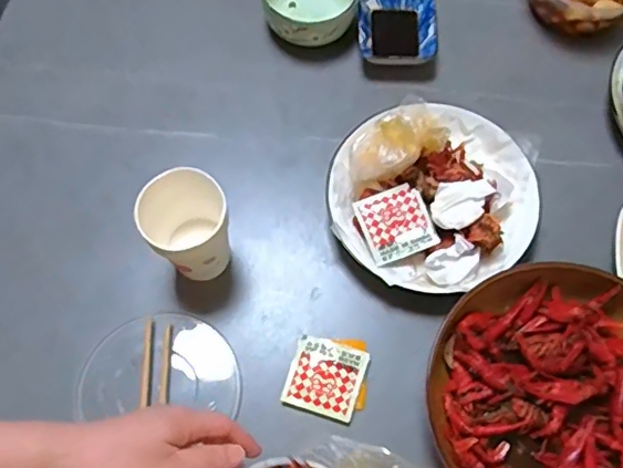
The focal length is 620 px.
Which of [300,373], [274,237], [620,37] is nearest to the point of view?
[300,373]

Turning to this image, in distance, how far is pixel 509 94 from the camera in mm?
677

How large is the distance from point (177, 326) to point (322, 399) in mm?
159

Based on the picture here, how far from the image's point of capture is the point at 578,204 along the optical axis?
61.0cm

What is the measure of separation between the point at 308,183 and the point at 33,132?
29.7cm

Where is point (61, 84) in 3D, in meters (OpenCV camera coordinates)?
(-0.275, -0.163, 0.705)

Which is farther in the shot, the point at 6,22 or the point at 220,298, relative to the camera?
the point at 6,22

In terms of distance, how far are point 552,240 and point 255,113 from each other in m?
0.34

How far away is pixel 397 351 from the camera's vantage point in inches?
22.37

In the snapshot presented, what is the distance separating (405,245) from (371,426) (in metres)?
0.17

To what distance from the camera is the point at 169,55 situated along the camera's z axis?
725 mm

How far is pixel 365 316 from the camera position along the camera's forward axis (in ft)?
1.92

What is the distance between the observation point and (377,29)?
698mm

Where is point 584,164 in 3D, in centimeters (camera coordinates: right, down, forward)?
(28.6, -7.3, 64.3)

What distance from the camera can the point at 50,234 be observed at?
632 mm

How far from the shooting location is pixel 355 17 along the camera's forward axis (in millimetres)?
698

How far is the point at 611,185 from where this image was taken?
0.63m

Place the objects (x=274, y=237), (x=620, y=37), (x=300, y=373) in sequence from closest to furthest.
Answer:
(x=300, y=373) → (x=274, y=237) → (x=620, y=37)

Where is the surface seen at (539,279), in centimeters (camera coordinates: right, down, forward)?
(20.5, 4.1, 54.5)

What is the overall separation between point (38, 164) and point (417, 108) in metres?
0.40

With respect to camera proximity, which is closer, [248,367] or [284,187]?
[248,367]

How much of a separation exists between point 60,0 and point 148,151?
232mm

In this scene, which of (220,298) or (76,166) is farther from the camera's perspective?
(76,166)
